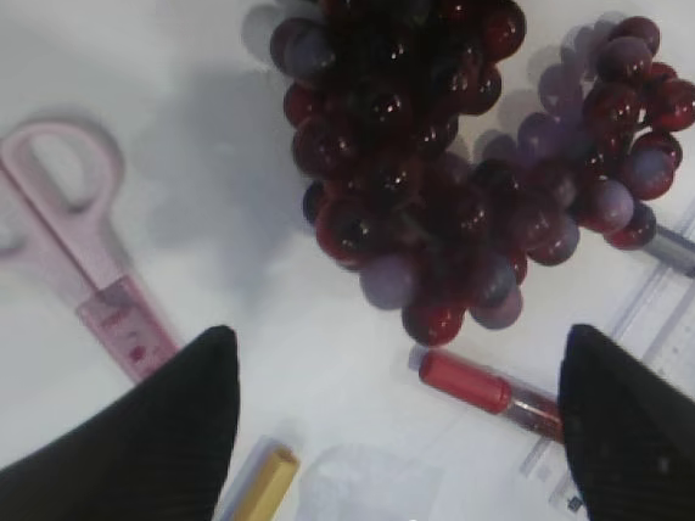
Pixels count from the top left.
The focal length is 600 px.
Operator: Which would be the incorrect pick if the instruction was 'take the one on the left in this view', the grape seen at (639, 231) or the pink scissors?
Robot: the grape
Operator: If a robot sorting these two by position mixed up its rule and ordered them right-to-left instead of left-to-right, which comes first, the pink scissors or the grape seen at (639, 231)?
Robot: the grape
